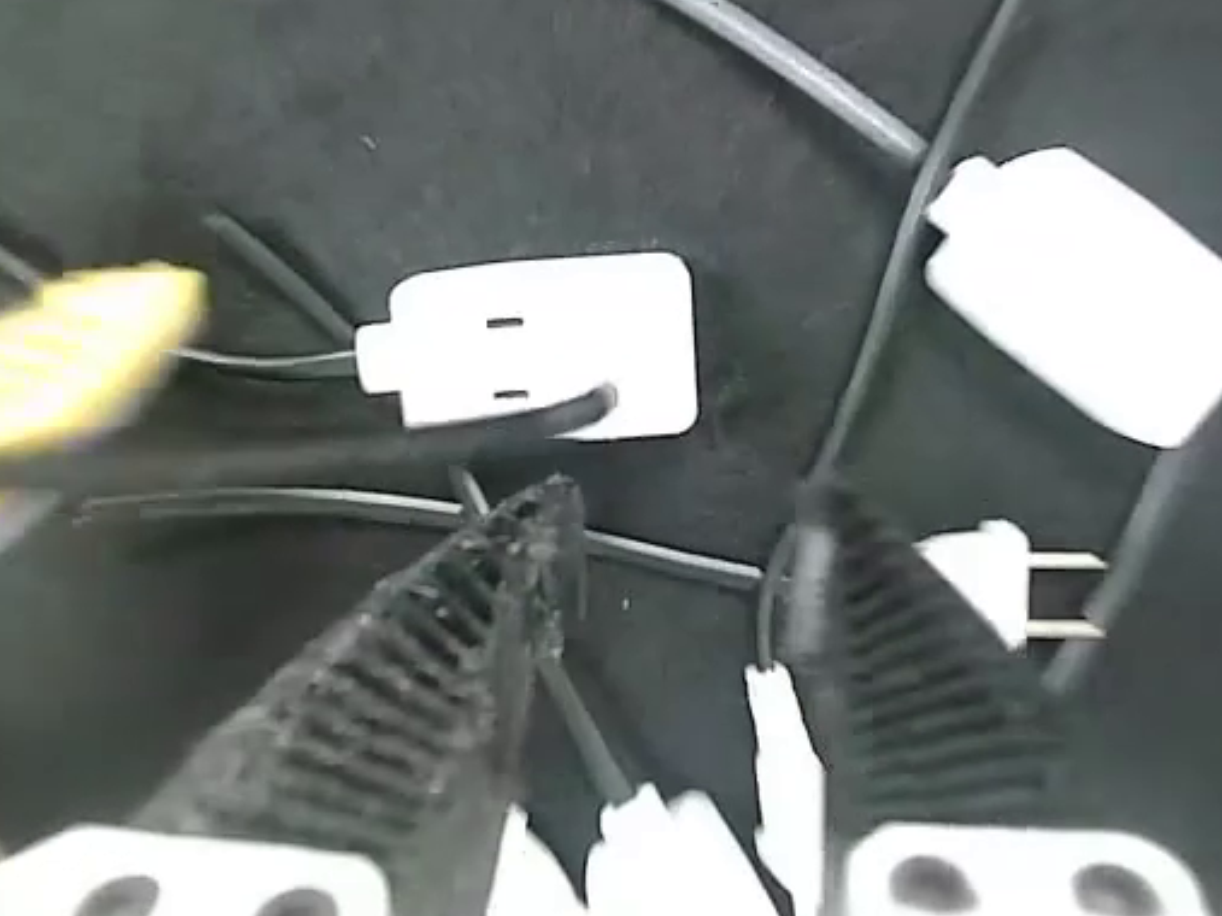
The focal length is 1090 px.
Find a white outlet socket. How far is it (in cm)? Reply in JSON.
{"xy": [548, 343], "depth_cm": 18.1}
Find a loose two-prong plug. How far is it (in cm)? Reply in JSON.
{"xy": [999, 577], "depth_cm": 19.9}
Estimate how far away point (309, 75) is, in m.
0.196
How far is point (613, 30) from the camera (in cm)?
19.6
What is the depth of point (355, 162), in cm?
19.8
